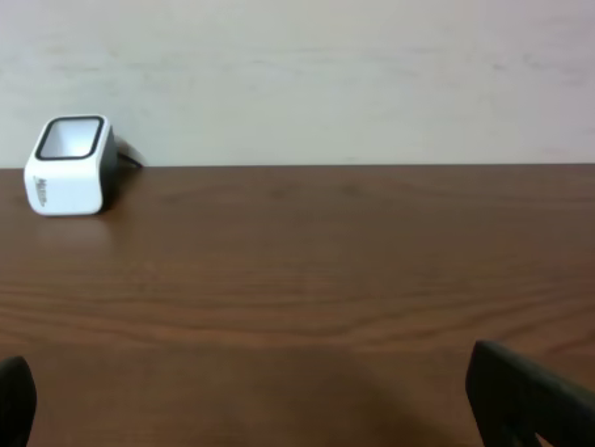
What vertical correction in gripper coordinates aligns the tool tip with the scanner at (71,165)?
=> Down: 5.6 cm
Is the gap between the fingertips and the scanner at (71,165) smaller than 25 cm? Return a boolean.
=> False
